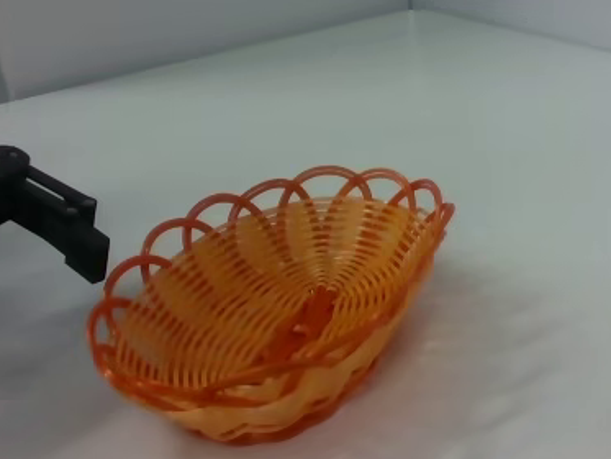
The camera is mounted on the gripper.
Operator: Can you see the basket?
Robot: Yes.
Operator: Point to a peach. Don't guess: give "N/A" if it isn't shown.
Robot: N/A
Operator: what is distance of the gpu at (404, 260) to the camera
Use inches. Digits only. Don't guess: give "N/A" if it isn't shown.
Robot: N/A
